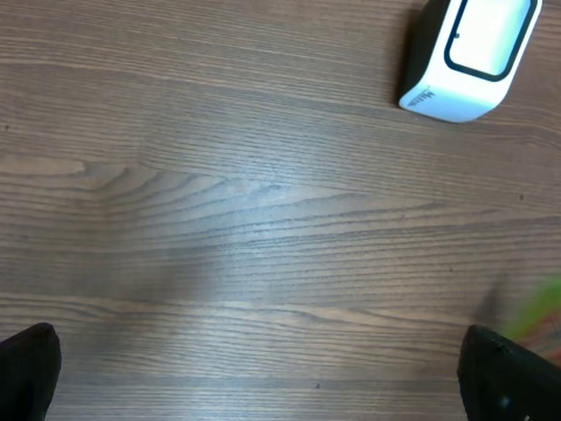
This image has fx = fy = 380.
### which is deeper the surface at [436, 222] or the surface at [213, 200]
surface at [436, 222]

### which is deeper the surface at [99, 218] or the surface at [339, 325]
surface at [339, 325]

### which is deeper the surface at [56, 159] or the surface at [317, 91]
surface at [317, 91]

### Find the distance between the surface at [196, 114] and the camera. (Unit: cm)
36.5

